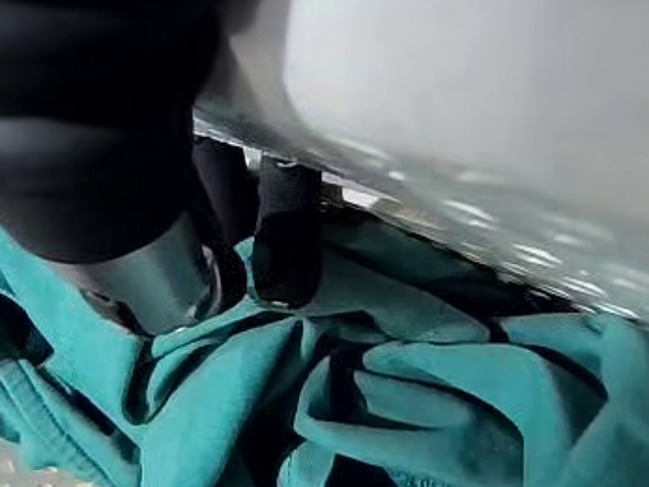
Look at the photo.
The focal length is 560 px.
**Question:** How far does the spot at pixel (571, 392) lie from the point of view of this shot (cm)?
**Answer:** 10.5

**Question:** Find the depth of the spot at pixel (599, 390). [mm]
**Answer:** 107

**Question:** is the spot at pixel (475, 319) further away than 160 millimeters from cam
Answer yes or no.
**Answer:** No.

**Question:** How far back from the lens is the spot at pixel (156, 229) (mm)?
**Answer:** 64

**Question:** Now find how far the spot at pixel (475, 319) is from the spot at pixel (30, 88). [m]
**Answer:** 0.094

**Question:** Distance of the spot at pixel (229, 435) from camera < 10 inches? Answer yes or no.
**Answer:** Yes.

